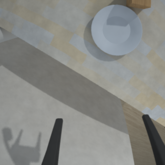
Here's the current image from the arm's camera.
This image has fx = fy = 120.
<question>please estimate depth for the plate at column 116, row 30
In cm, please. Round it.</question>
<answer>32 cm</answer>
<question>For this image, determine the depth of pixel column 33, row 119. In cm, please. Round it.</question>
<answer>51 cm</answer>
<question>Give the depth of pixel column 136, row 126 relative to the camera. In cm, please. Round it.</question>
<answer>161 cm</answer>
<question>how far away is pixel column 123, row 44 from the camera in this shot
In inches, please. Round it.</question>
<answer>13 in</answer>
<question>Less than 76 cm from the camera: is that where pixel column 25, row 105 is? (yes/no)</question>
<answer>Yes</answer>
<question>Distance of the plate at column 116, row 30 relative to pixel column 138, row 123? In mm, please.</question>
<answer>1659 mm</answer>
